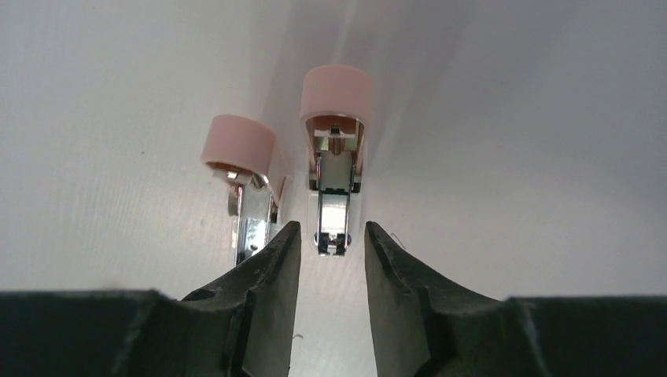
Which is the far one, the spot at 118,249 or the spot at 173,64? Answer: The spot at 118,249.
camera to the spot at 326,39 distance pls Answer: 155 millimeters.
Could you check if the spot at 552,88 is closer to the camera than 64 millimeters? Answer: No.
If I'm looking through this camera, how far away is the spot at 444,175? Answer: 173 millimeters.
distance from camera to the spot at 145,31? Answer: 156 millimeters.
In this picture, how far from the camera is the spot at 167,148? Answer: 173 millimeters.
